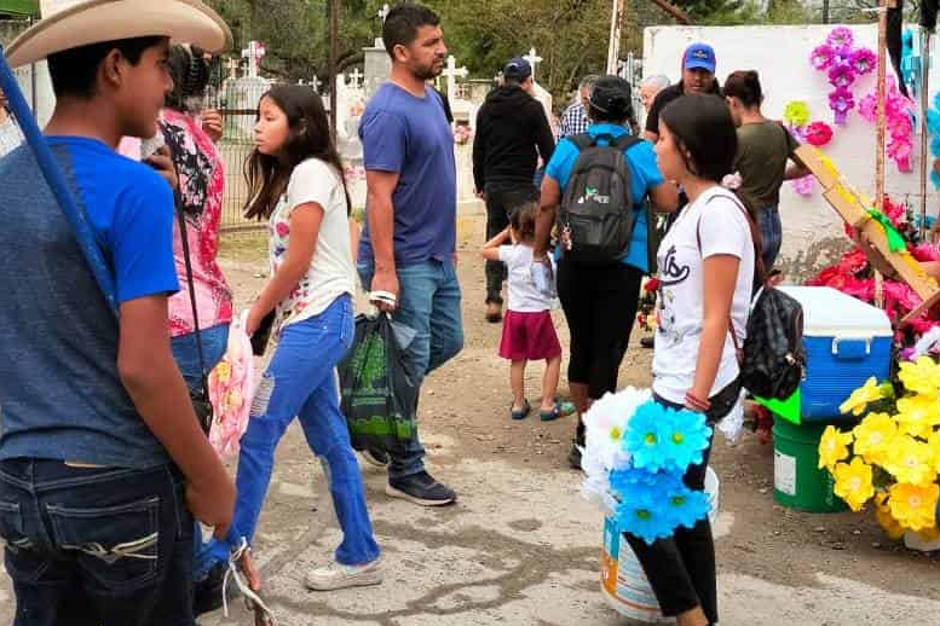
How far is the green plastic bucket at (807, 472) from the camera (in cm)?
532.8
